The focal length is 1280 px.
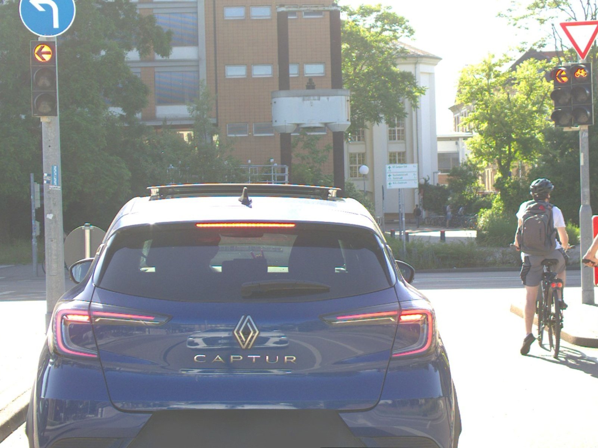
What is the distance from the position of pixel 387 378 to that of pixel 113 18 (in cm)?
5186

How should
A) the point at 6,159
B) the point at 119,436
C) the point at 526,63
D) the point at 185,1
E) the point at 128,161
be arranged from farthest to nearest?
the point at 185,1, the point at 526,63, the point at 128,161, the point at 6,159, the point at 119,436

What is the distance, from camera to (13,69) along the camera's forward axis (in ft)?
167

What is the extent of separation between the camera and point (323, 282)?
4.96 metres

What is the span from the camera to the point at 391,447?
4899 millimetres

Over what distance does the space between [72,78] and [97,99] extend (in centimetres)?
164

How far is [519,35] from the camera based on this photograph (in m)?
72.2

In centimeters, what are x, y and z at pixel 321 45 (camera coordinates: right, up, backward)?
(137, 1103, -7957)

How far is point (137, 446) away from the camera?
15.8ft

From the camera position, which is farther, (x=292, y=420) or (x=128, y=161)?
(x=128, y=161)

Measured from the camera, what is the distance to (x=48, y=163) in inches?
2073

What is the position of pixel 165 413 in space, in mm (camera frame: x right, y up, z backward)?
(-503, -711, -4825)

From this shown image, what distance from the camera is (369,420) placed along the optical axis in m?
4.87

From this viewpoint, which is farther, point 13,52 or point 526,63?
point 526,63

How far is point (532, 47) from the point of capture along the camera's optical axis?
228 feet

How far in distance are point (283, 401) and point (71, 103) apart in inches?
1953

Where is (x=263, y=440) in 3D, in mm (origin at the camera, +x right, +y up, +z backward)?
(-134, -821, -4890)

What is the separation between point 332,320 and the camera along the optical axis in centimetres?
494

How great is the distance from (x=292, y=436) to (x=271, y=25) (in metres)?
75.7

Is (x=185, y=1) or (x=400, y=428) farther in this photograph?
(x=185, y=1)

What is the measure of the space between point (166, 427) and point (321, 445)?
589mm

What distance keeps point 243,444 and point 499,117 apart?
72.4 metres

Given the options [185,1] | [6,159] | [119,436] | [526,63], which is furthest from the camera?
[185,1]
